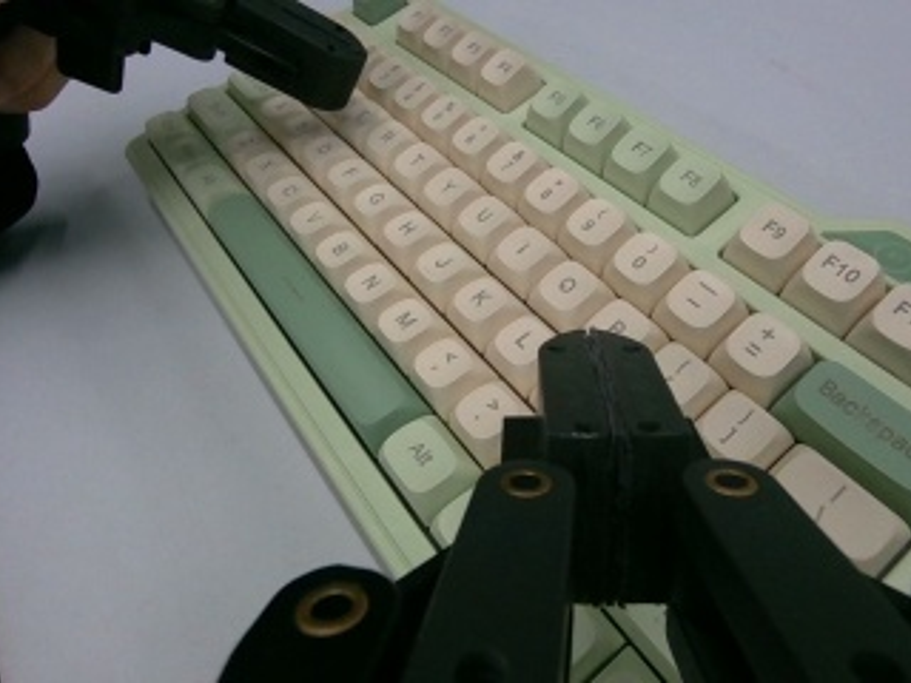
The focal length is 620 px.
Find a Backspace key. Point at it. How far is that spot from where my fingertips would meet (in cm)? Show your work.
Where the fingertips would meet: pixel (582, 388), depth: about 11.2 cm
Backspace key: pixel (875, 419), depth: about 12.6 cm
Ahead = object depth - fingertip depth = 12.6 - 11.2 = 1.4 cm
Right of the fingertips: about 6.1 cm
Down from the fingertips: about 0.7 cm
Distance = sqrt(ahead^2 + right^2 + down^2) = sqrt(1.4^2 + 6.1^2 + 0.7^2) = 6.3 cm
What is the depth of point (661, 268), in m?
0.16
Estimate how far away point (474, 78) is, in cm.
22.1
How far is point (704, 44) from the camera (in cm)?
26.8
